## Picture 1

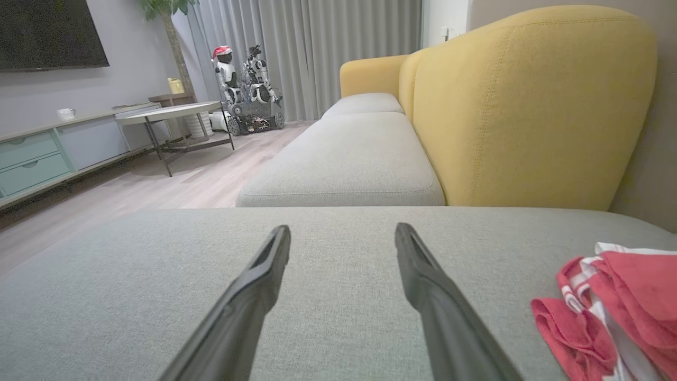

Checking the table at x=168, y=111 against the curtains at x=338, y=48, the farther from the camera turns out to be the curtains.
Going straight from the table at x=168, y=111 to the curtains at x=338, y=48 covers 2.29 m.
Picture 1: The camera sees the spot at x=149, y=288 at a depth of 0.32 m.
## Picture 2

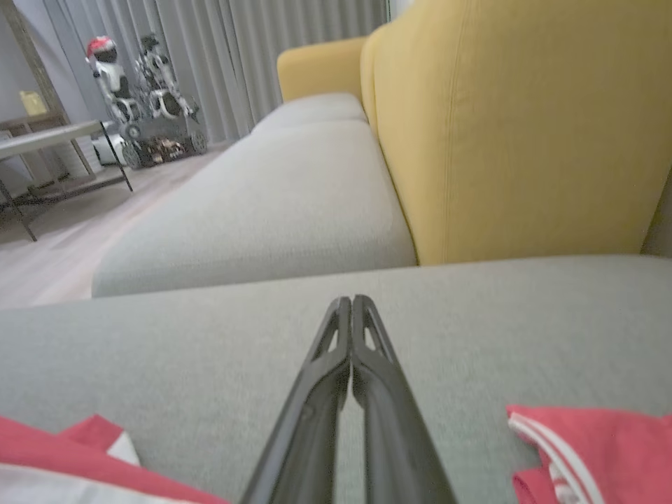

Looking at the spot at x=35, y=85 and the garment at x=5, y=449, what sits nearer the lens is the garment at x=5, y=449.
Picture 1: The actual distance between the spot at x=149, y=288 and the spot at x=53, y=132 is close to 2.28 m.
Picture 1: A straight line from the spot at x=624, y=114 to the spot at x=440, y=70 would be 0.48 m long.
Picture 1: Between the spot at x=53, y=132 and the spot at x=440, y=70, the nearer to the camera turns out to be the spot at x=440, y=70.
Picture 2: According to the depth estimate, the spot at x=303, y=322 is 0.31 m from the camera.
